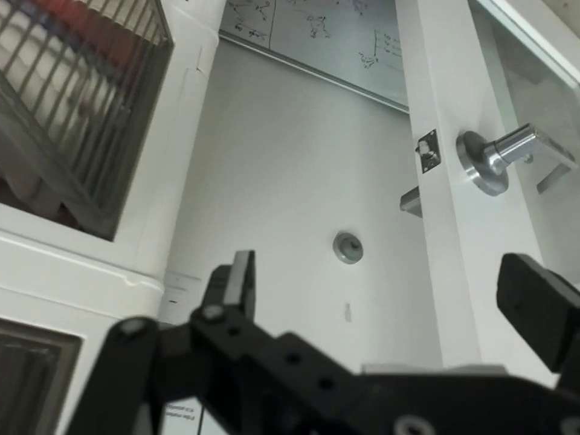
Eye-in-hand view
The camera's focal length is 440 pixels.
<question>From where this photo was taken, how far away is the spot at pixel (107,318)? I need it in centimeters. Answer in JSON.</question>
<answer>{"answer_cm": 25.2}</answer>
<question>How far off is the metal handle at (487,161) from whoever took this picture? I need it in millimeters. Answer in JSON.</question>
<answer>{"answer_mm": 564}</answer>
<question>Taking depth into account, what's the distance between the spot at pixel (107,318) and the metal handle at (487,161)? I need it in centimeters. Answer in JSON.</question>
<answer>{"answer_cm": 49.0}</answer>
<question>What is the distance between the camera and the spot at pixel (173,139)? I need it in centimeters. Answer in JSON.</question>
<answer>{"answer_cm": 34.1}</answer>
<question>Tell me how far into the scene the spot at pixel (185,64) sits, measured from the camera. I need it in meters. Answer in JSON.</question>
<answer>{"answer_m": 0.385}</answer>
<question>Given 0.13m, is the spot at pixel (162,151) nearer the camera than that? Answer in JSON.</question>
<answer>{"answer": false}</answer>
